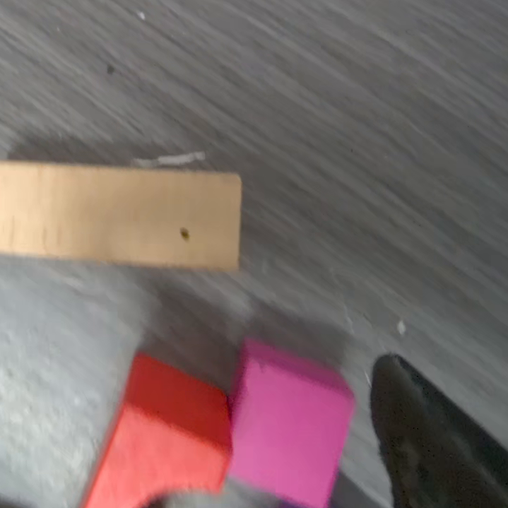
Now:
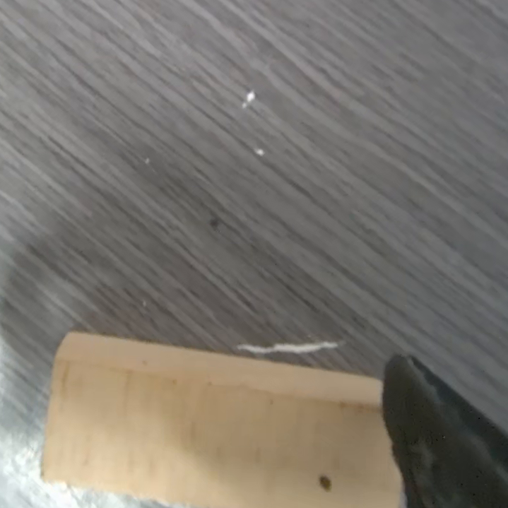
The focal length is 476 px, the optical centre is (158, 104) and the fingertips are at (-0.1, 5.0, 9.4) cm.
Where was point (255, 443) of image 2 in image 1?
[133, 210]
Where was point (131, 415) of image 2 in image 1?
[43, 199]
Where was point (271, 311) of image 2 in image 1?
[154, 133]
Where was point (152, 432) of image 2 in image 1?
[58, 210]
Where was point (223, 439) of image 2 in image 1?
[109, 209]
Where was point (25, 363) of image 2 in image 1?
out of view
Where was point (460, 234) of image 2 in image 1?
[294, 65]
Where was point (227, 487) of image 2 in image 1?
[114, 243]
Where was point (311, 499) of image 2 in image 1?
[175, 246]
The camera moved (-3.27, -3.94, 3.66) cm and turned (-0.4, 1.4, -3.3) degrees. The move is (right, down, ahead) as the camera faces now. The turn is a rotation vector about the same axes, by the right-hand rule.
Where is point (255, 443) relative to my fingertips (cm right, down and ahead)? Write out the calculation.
Same point in image 1: (133, 210)
Lens distortion: small
Corrected for the turn = (133, 210) rotated by (0.4, -1.4, 3.3) degrees = (115, 205)
Disparity in y = 205 - 443 = -238 px
Pixels from centre = 205 - 104 = 101 px
Depth = (focal length · move down - pixels from centre · move ahead) / disparity = (476 · (-3.94) - 101 · 3.66) / (-238) = (-1875.44 - 369.66) / (-238) = -2245.1 / (-238) = 9.4 cm
Right of the camera ≈ 2.0 cm
Down from the camera ≈ 6.3 cm
Offset = (right, down, depth) - fingertips = (2.0, 6.3, 9.4) - (-0.1, 5.0, 9.4) = (2.1, 1.3, 0.0) cm
Would the fingertips close on that exact spot? maybe
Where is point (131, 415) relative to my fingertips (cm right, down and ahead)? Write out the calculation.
Same point in image 1: (43, 199)
Lens distortion: small
Corrected for the turn = (43, 199) rotated by (0.4, -1.4, 3.3) degrees = (26, 189)
Disparity in y = 189 - 415 = -226 px
Pixels from centre = 189 - 104 = 85 px
Depth = (focal length · move down - pixels from centre · move ahead) / disparity = (476 · (-3.94) - 85 · 3.66) / (-226) = (-1875.44 - 311.1) / (-226) = -2186.54 / (-226) = 9.7 cm
Right of the camera ≈ -0.5 cm
Down from the camera ≈ 5.9 cm
Offset = (right, down, depth) - fingertips = (-0.5, 5.9, 9.7) - (-0.1, 5.0, 9.4) = (-0.4, 0.9, 0.3) cm
Would the fingertips close on that exact spot? yes
